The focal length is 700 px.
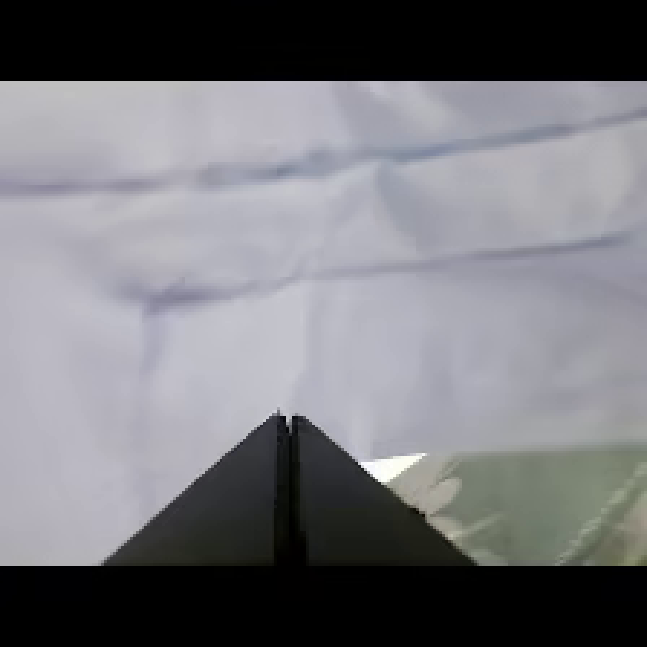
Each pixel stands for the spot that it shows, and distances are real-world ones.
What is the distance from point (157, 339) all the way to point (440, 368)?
162 mm

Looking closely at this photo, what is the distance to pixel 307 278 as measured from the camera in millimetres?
315

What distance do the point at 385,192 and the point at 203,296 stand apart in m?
0.113

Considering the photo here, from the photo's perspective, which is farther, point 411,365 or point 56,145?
point 411,365

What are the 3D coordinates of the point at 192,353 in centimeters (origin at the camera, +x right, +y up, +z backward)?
(-4.5, -0.8, -28.3)

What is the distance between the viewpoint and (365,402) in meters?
0.338

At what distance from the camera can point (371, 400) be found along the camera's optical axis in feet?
1.116

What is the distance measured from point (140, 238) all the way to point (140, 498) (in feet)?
0.332

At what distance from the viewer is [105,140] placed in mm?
259

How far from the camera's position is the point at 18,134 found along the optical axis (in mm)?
241

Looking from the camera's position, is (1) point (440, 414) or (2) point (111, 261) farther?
(1) point (440, 414)

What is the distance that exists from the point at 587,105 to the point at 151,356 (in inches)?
12.30

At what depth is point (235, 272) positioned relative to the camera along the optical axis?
0.293 metres

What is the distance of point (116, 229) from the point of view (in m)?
0.263

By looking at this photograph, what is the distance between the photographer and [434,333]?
1.197 feet

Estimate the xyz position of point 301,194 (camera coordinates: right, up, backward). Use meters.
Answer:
(0.000, 0.063, -0.312)

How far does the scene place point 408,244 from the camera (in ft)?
1.153

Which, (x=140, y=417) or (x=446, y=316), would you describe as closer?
(x=140, y=417)

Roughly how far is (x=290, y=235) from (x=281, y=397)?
7.2cm

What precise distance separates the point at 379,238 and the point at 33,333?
6.68 inches

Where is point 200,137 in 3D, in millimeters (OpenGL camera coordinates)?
(-41, 80, -282)
